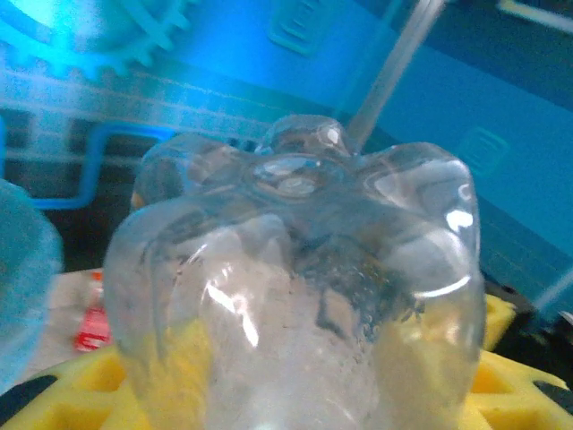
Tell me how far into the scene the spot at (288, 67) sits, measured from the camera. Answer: 622 millimetres.
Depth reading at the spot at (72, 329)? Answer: 530 millimetres.
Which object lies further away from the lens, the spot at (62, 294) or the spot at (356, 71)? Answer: The spot at (356, 71).
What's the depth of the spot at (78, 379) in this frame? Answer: 62 millimetres.
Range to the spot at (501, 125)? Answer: 632 millimetres.
